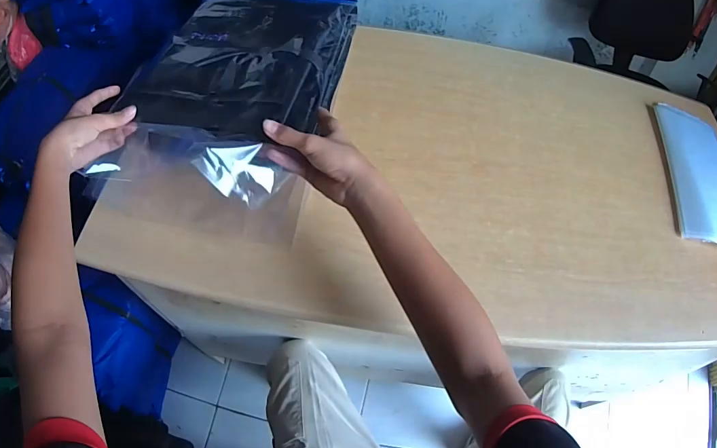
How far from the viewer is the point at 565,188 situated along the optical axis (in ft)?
1.914

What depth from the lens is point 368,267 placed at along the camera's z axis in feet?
1.670

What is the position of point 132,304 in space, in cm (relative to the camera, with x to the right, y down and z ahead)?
(-48.6, 18.3, 80.6)

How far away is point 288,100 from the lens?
49.1 centimetres

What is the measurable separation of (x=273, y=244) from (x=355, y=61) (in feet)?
1.222

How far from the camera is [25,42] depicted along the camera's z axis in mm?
851

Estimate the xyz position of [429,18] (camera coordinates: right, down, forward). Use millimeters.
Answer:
(305, -837, 1558)

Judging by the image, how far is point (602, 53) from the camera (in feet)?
4.897

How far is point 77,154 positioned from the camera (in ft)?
1.336

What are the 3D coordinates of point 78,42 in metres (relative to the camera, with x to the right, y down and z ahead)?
(-0.830, -0.534, 0.958)

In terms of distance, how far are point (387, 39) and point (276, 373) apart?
0.630m

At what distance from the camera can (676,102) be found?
2.550ft

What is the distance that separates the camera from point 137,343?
882 mm

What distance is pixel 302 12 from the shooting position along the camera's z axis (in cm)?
62.6
